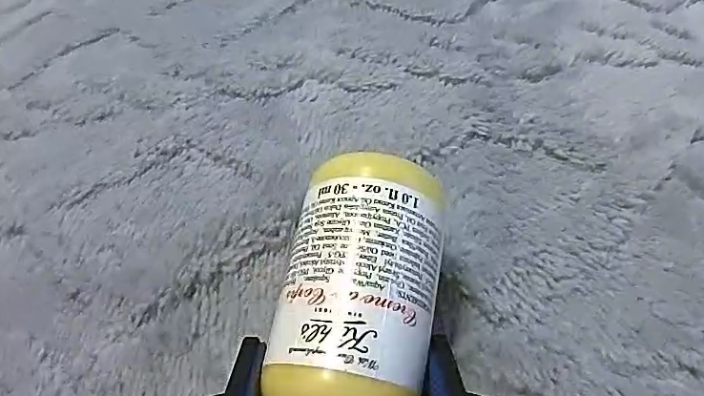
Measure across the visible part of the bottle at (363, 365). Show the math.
Physical size ≈ 2.7 cm
Edges: (267, 350), (422, 375)
Size in pixels = √((422 - 267)² + (375 - 350)²) = 157 px
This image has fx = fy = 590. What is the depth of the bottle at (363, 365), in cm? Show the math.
Distance = focal length × physical size / size in pixels = 590 × 2.7 / 157 = 10.1 cm
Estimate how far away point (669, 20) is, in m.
0.20
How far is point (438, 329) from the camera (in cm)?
13.0
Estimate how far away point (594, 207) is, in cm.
14.7
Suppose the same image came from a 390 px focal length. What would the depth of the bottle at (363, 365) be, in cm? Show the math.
Distance = focal length × physical size / size in pixels = 390 × 2.7 / 157 = 6.7 cm
